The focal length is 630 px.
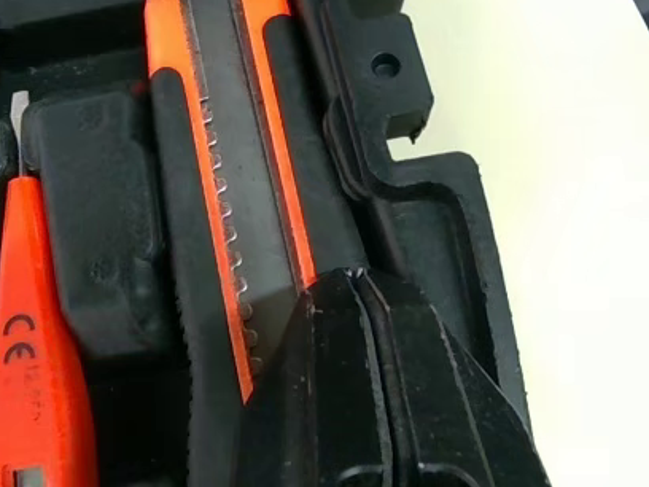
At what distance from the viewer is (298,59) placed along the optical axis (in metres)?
0.12

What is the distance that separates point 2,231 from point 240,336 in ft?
0.16

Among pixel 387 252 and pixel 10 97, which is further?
pixel 10 97

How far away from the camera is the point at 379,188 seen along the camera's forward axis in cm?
10.4

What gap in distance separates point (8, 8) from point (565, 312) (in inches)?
4.94

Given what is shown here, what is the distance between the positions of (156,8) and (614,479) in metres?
0.12

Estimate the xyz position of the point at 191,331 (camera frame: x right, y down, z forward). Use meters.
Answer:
(-0.022, 0.014, 0.101)

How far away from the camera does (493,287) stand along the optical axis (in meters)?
0.10

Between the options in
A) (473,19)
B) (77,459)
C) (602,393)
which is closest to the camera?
(77,459)

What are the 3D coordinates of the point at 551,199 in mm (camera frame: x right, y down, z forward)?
(46, -9, 129)

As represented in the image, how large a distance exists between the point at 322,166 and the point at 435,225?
0.02m

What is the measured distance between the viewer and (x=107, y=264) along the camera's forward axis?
0.10 metres

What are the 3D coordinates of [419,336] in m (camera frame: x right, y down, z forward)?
(0.012, 0.011, 0.078)

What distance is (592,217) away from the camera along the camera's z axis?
0.13 meters

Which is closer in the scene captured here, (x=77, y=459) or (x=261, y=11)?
(x=77, y=459)

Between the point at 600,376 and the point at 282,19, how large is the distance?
0.294 ft

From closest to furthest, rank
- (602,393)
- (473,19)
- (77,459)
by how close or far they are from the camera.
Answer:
(77,459) → (602,393) → (473,19)

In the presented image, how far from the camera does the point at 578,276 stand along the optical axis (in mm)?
124

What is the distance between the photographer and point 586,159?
0.13 meters

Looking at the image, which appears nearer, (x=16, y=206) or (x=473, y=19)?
(x=16, y=206)

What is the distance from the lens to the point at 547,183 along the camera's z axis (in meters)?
0.13

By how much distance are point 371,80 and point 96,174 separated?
5.0 centimetres

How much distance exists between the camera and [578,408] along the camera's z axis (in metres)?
0.12
